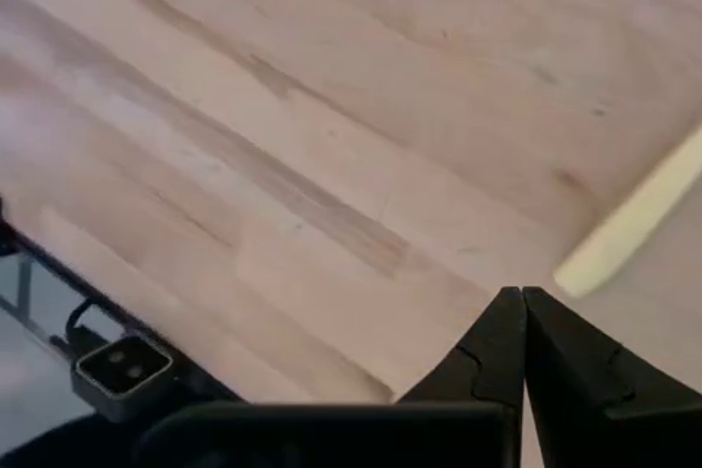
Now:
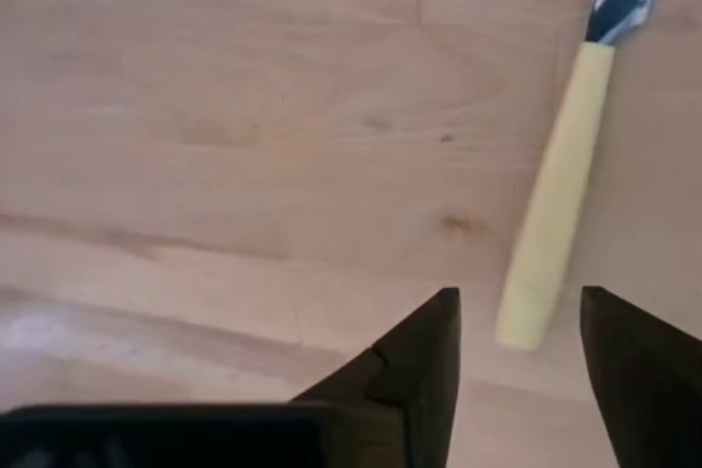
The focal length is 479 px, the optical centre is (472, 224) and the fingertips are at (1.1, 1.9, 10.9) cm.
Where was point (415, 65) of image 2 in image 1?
[603, 48]
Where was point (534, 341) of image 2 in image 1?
[582, 292]
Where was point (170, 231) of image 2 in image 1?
[315, 83]
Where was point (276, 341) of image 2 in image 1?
[355, 210]
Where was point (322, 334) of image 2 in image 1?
[402, 221]
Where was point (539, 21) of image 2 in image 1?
out of view
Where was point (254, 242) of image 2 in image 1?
[386, 124]
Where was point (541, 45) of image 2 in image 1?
out of view
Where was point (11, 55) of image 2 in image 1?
out of view
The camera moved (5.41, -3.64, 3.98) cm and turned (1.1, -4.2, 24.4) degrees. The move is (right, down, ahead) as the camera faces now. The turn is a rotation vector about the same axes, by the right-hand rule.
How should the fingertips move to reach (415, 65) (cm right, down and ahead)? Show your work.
Match in image 1: (603, 48)
Lens distortion: small
With the camera's turn undone = (603, 48) rotated by (-1.1, 4.2, -24.4) degrees = (555, 9)
Disparity in x = 555 − 415 = 140 px
Pixels from centre = 555 − 472 = 83 px
Depth = (focal length × move right − pixels from centre × move ahead) ÷ disparity = (479 × 5.41 − 83 × 3.98) ÷ 140 = (2591.39 − 330.34) ÷ 140 = 2261.05 ÷ 140 = 16.2 cm
Right of the camera = (x − centre x) × depth ÷ focal length = (415 − 472) × 16.2 ÷ 479 = -1.9 cm
Down from the camera = (y − centre y) × depth ÷ focal length = (65 − 224) × 16.2 ÷ 479 = -5.4 cm
Offset = (right, down, depth) − fingertips = (-1.9, -5.4, 16.2) − (1.1, 1.9, 10.9) = (-3.0, -7.3, 5.3) cm
Between the fingers? no
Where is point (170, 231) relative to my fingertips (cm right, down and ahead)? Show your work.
Match in image 1: (315, 83)
Lens distortion: small
With the camera's turn undone = (315, 83) rotated by (-1.1, 4.2, -24.4) degrees = (312, 164)
Disparity in x = 312 − 170 = 142 px
Pixels from centre = 312 − 472 = -160 px
Depth = (focal length × move right − pixels from centre × move ahead) ÷ disparity = (479 × 5.41 − (-160) × 3.98) ÷ 142 = (2591.39 − (-636.8)) ÷ 142 = 3228.19 ÷ 142 = 22.7 cm
Right of the camera ≈ -14.5 cm
Down from the camera ≈ 0.3 cm
Offset = (right, down, depth) − fingertips = (-14.5, 0.3, 22.7) − (1.1, 1.9, 10.9) = (-15.6, -1.6, 11.8) cm
Between the fingers? no
